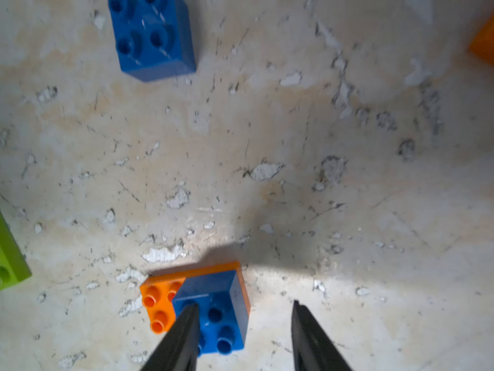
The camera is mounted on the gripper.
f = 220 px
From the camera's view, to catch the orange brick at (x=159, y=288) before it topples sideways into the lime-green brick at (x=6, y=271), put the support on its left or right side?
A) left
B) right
A)
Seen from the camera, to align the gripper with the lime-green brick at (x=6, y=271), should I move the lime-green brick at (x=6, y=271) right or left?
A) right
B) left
A)
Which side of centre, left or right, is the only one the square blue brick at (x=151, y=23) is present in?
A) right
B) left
B)
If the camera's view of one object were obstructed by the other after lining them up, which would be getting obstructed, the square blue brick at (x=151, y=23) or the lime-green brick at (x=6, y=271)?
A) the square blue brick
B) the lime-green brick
B)
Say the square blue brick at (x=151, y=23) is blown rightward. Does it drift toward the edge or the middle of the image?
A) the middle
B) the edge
A)
